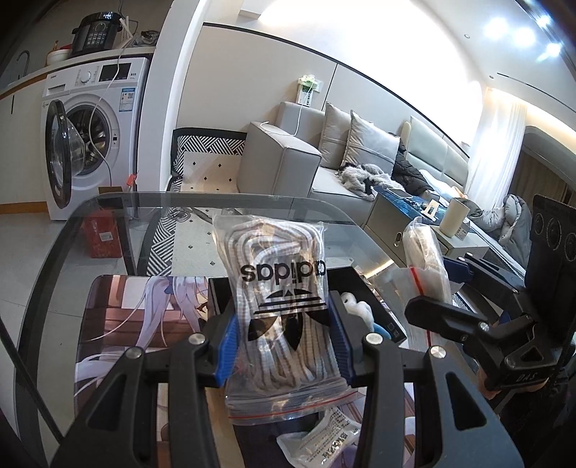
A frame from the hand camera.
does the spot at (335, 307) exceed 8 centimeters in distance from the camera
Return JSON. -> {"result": true}
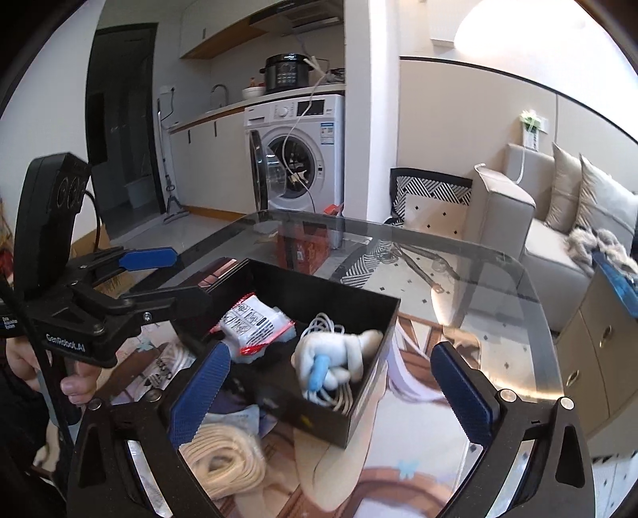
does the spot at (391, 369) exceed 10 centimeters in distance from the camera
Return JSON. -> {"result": true}
